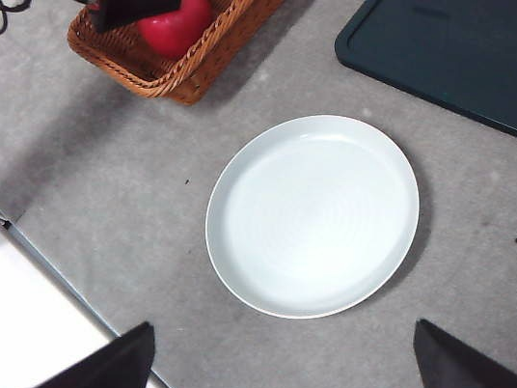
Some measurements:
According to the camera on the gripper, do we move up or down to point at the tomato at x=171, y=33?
Up
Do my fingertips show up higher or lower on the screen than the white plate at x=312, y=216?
Lower
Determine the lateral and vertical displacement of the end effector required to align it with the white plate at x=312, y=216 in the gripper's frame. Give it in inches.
0.9 in to the right / 2.1 in down
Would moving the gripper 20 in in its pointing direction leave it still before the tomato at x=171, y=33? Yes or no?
No
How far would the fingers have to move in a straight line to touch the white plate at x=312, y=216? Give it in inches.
About 10.3 in
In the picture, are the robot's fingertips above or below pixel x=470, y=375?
Above
